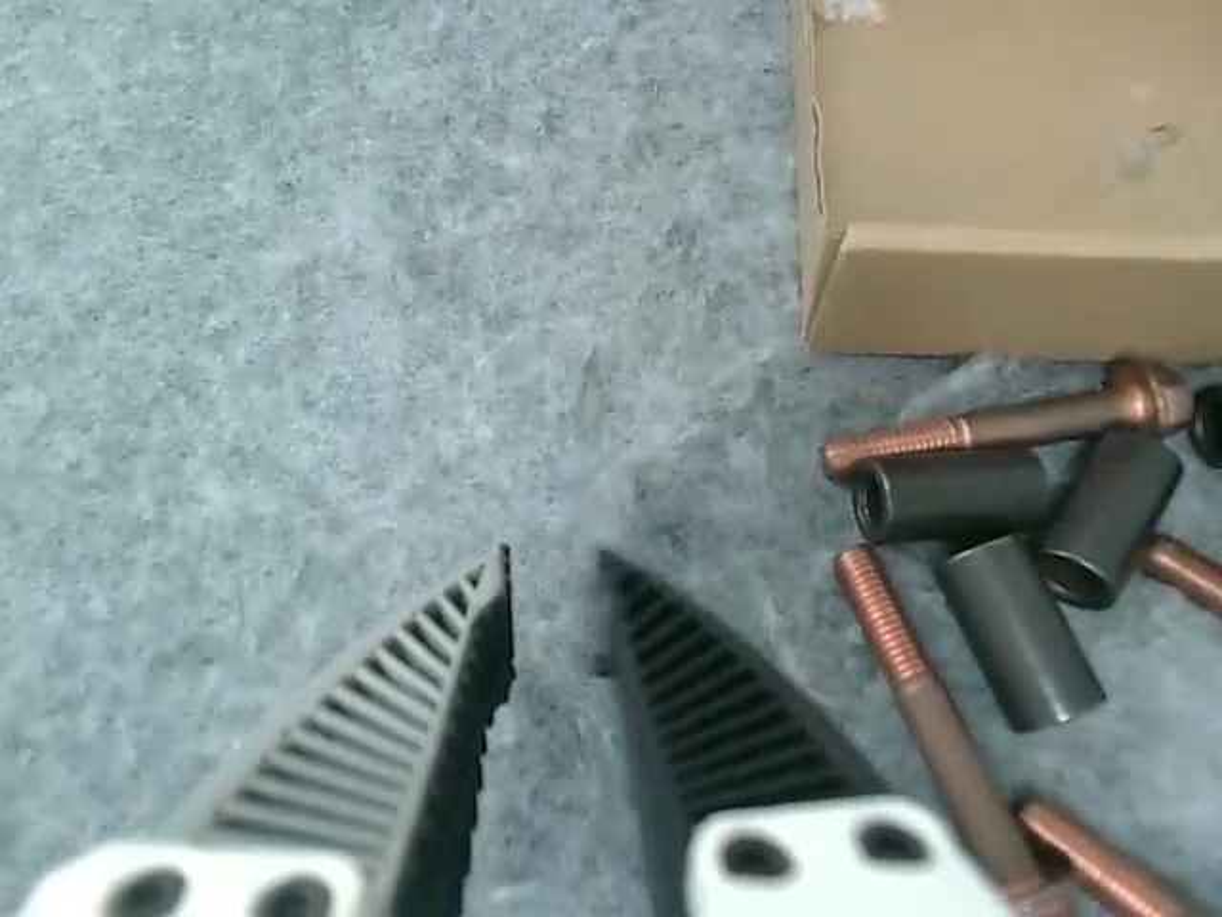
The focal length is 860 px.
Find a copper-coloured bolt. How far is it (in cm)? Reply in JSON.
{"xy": [1142, 392], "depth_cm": 17.8}
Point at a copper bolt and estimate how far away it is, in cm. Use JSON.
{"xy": [1117, 879], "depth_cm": 14.7}
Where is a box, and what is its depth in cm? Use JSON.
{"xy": [1012, 157], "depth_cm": 21.8}
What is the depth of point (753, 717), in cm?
9.3
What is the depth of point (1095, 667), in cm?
16.8
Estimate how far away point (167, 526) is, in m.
0.188
